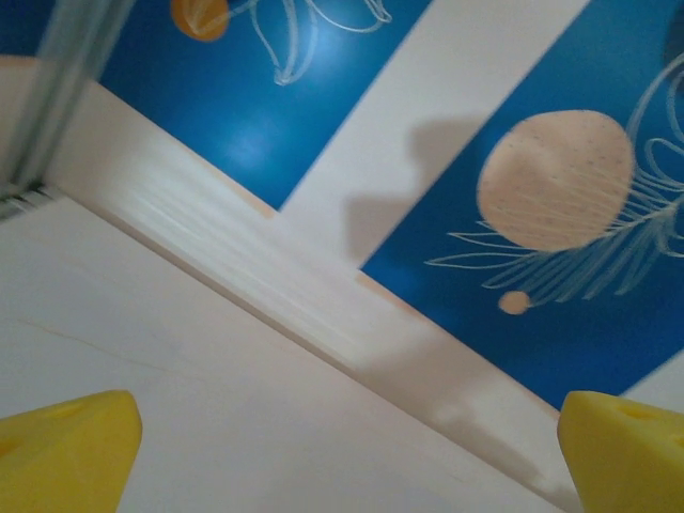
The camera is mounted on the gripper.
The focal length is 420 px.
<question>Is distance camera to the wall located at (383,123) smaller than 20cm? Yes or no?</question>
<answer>No</answer>
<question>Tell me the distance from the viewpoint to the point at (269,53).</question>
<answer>About 44.8cm</answer>
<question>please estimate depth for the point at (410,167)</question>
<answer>About 48.7cm</answer>
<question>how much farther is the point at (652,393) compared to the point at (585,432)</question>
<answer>About 50.4cm</answer>
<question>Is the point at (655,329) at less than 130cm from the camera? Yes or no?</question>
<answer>Yes</answer>
